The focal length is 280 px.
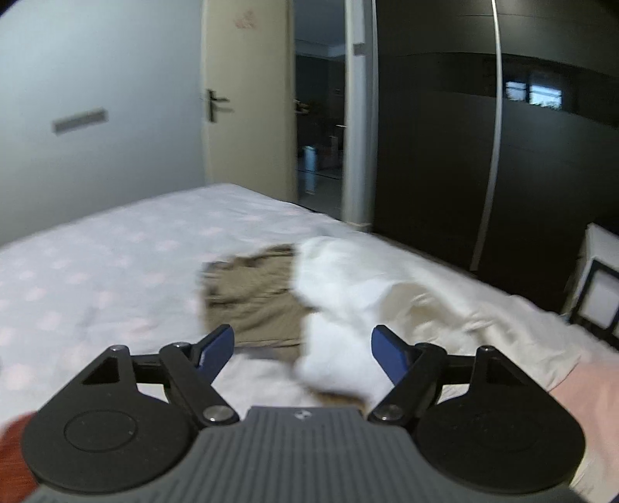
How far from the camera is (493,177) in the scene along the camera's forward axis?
1.121 m

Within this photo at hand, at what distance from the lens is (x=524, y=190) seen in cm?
100.2

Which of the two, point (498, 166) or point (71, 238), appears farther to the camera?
point (498, 166)

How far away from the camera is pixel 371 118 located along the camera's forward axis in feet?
5.335

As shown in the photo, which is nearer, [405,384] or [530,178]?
[405,384]

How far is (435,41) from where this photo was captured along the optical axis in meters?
1.075

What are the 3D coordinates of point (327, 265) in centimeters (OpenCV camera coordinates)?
(2.8, 0.5, 33.6)

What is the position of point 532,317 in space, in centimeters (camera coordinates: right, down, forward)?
(43.3, 10.7, 41.6)

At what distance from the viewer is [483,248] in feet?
4.153

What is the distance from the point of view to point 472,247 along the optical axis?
1.320m

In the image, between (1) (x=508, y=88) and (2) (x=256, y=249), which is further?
(1) (x=508, y=88)

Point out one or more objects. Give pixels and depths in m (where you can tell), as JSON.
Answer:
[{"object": "olive garment", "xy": [255, 298], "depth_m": 0.383}, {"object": "white garment", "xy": [348, 302], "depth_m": 0.264}, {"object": "white nightstand", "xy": [600, 294]}]

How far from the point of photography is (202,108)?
178.0cm

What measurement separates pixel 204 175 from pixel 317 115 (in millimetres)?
2340

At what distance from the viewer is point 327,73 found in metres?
3.485

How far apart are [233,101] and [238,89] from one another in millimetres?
100

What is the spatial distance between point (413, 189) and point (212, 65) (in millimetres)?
1607

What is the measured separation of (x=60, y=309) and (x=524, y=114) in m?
1.745
